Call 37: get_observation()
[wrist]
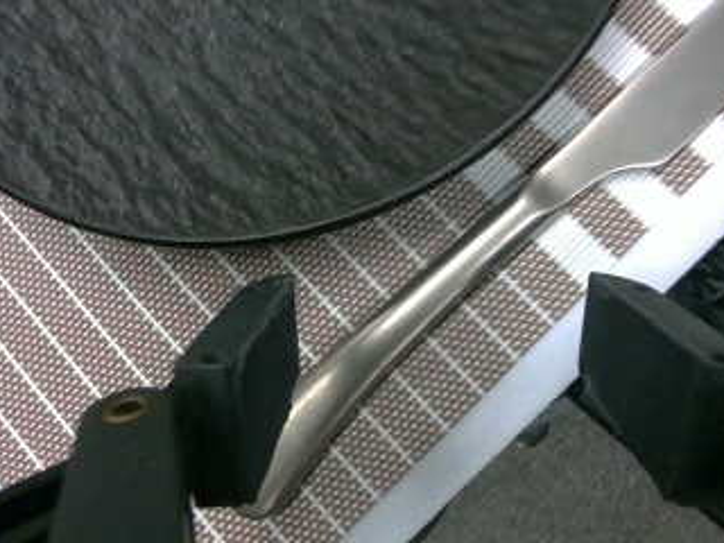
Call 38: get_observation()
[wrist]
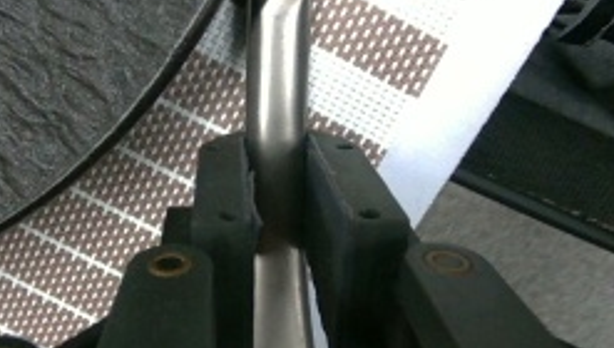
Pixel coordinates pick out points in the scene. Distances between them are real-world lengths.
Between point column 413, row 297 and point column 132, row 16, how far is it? 2.3 in
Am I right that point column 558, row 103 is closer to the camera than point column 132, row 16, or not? No
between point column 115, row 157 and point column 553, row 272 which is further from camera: Point column 553, row 272
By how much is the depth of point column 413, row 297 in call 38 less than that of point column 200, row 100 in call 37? 2.4 in
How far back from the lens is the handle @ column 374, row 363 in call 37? 5.1 in
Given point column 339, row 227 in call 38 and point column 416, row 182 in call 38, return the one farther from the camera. Point column 416, row 182 in call 38
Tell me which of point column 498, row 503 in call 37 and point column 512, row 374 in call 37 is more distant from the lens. Point column 498, row 503 in call 37
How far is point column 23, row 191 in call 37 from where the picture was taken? 4.9 in
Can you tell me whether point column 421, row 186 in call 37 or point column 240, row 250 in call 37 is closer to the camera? Point column 421, row 186 in call 37
